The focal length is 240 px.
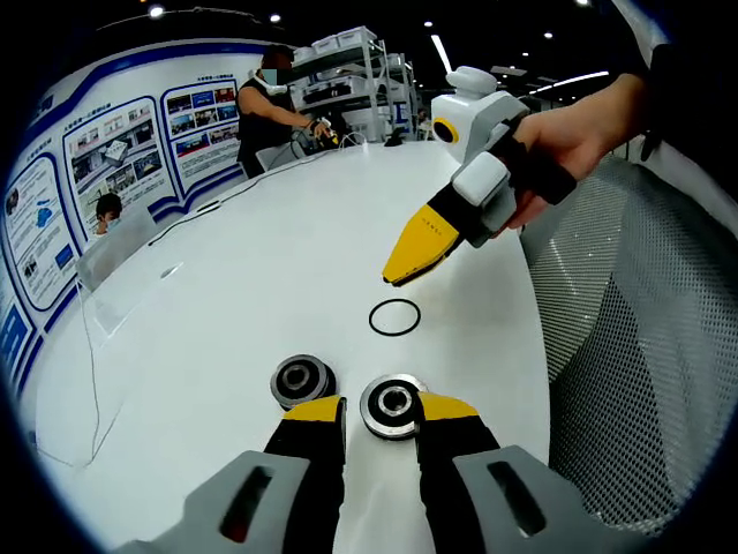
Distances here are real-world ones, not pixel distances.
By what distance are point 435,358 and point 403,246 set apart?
88 mm

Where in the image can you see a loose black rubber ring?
(394, 317)

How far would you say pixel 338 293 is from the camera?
0.248m

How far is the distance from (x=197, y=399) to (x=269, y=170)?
1.494m

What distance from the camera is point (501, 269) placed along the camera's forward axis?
244mm

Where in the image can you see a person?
(271, 104)

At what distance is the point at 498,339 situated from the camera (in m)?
0.174

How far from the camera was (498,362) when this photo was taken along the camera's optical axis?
0.158 meters

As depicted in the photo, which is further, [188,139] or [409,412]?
[188,139]

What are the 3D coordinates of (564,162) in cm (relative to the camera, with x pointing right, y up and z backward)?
(15.1, 9.6, -13.3)

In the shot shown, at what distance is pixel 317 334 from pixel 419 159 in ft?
2.592

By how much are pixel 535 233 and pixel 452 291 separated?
16.5cm

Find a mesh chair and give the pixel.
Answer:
(646, 347)

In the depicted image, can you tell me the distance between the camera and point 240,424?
0.139 meters

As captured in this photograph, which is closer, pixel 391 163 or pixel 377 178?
pixel 377 178

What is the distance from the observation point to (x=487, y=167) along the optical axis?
0.366 ft

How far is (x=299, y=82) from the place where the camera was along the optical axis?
2.166m

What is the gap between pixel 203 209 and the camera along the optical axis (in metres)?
0.739

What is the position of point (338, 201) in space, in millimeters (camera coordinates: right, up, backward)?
(-79, 173, -494)

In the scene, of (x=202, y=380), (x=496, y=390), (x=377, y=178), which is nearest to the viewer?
(x=496, y=390)
